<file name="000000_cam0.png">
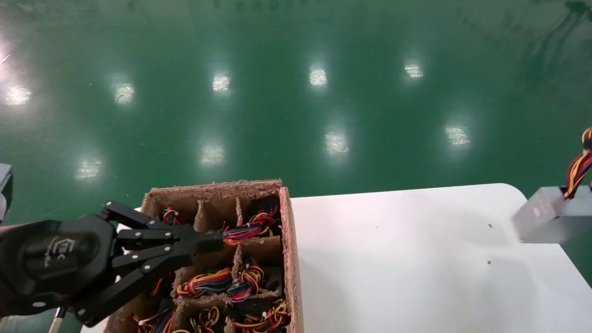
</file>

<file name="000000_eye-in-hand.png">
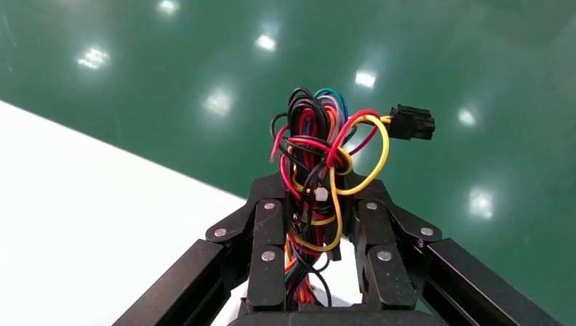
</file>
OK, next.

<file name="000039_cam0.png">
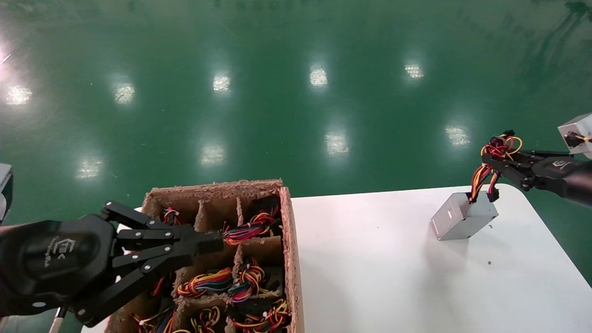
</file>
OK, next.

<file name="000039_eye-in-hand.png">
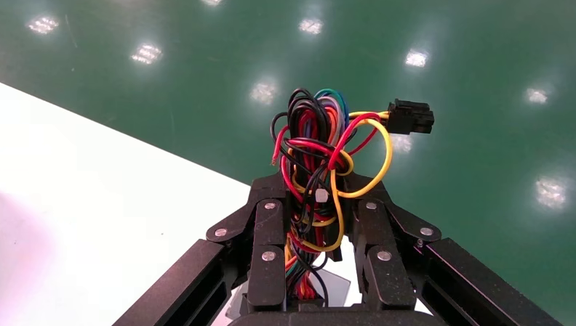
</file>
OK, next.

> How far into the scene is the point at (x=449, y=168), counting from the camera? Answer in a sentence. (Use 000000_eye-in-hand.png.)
It's roughly 42.2 centimetres from the lens.
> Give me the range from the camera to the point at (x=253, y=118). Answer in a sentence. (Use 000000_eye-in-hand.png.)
It's roughly 44.3 centimetres from the lens.
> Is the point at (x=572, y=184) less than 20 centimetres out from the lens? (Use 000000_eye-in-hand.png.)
No
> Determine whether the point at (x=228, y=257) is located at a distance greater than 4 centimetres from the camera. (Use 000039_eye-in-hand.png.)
Yes
